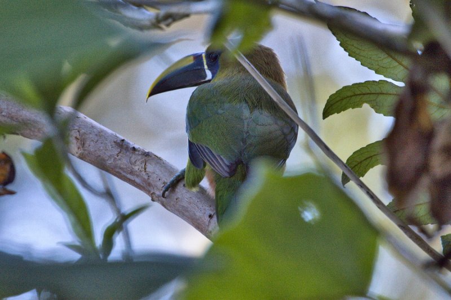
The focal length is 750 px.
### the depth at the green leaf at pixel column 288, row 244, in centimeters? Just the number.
40.3

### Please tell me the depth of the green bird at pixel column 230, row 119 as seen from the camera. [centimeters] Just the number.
84.6

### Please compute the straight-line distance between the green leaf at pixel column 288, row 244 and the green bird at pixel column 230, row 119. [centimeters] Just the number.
45.1

